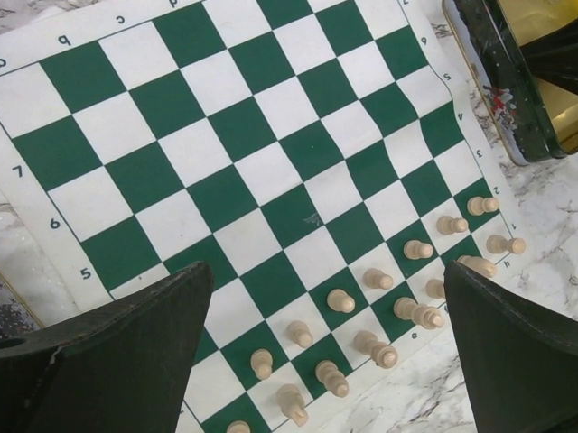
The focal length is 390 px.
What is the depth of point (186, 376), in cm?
12.6
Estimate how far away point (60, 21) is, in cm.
24.8
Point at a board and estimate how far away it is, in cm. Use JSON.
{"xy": [245, 135], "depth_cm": 28.3}
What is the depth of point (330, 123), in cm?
30.2
